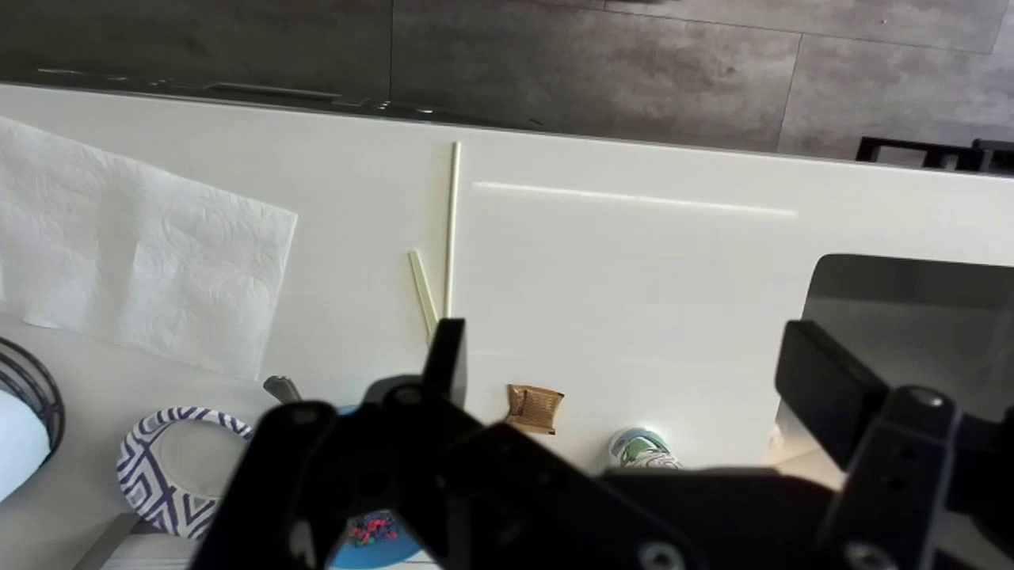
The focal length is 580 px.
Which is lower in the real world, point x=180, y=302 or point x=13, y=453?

point x=180, y=302

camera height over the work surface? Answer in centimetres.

about 53 cm

